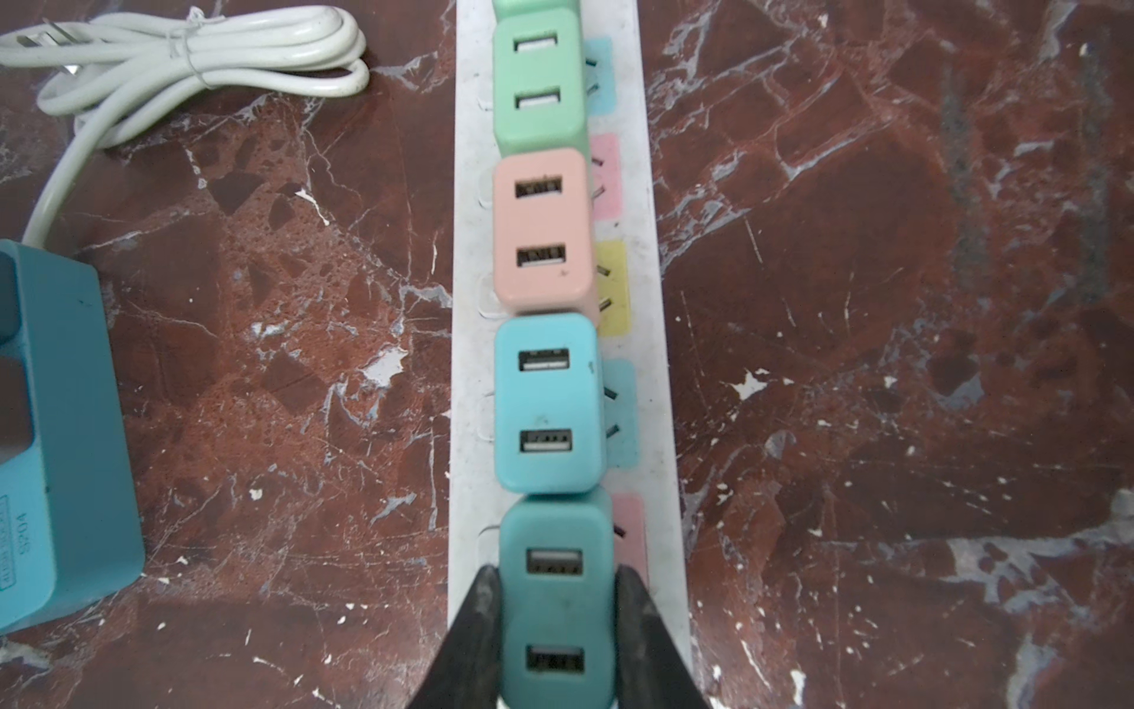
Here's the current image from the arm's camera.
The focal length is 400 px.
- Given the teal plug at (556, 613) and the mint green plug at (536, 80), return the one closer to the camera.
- the teal plug
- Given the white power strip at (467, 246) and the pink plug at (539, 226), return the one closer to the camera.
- the pink plug
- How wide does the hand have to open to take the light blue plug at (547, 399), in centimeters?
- around 2.5 cm
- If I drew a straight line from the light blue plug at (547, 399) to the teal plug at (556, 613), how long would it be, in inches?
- around 1.6 in
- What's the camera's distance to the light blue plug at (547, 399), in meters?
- around 0.093 m
